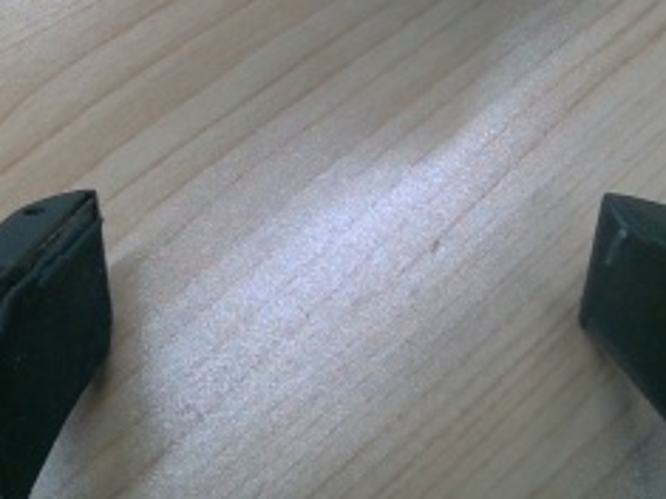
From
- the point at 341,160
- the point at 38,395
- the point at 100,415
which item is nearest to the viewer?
the point at 38,395

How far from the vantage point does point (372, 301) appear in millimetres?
105

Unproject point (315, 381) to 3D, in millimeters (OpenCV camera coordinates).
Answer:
(-3, 21, 99)

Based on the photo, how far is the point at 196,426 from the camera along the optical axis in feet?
0.311

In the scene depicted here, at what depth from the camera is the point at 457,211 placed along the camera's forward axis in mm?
112

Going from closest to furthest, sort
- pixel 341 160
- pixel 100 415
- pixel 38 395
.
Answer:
pixel 38 395 < pixel 100 415 < pixel 341 160

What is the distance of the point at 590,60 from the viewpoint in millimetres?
128

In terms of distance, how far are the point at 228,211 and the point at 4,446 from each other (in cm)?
5.5

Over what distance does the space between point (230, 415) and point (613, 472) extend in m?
0.059

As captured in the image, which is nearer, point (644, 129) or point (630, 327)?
point (630, 327)

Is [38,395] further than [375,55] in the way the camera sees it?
No

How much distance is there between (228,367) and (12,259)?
0.039 metres

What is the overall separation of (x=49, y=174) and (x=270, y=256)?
0.145 feet

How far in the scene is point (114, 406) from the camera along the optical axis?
95mm

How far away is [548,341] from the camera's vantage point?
0.103 m

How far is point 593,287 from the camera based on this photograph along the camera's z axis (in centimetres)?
9.3

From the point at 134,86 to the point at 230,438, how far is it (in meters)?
0.070

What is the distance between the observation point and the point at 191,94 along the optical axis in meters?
0.120

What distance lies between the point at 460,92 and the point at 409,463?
0.235 ft

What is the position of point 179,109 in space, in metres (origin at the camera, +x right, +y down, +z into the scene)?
(-0.030, -0.027, 0.118)

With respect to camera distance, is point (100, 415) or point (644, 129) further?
point (644, 129)

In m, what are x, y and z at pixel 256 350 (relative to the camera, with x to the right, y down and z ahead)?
(-0.013, 0.016, 0.100)

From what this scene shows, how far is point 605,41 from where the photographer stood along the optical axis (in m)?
0.131
